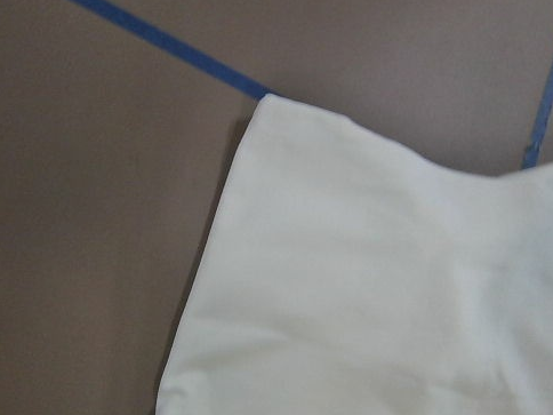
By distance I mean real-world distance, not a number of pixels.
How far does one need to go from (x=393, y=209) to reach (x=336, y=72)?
0.093 meters

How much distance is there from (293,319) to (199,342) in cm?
5.5

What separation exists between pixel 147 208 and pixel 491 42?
0.857ft

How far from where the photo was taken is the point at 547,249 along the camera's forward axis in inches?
14.03

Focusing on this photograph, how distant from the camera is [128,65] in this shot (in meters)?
0.308

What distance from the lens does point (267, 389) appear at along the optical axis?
292 millimetres

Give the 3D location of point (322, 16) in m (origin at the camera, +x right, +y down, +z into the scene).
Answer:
(0.029, -0.121, 0.347)

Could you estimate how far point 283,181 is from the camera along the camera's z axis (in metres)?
0.316

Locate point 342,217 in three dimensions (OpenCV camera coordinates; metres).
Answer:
(0.039, 0.006, 0.322)

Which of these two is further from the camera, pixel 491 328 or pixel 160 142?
pixel 491 328

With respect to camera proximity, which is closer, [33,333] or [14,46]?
[33,333]

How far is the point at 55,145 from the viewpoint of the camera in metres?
0.289

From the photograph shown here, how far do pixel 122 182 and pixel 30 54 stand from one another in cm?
8.7

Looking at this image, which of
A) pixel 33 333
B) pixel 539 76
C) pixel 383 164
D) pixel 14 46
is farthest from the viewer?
pixel 539 76

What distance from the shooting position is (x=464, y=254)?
33.8 centimetres

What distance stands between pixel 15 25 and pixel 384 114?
22.4 cm

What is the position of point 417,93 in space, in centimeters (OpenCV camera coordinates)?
(9.2, -7.4, 35.5)

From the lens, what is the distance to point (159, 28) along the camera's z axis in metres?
0.316

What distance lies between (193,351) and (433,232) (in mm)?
163

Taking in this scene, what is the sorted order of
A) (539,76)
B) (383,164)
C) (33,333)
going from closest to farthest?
(33,333), (383,164), (539,76)

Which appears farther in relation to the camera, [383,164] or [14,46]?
[383,164]

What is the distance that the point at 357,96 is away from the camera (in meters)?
0.343

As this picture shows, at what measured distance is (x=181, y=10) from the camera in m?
0.322
